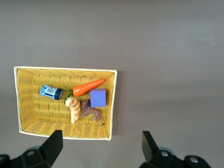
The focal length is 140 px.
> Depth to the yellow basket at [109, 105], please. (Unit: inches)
21.9in.
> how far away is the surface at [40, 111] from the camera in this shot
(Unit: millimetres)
604mm.
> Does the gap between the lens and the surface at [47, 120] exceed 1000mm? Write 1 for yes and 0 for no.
0
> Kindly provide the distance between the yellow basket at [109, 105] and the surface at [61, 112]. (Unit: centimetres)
22.6cm.
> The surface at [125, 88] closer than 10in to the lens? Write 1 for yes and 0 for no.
0
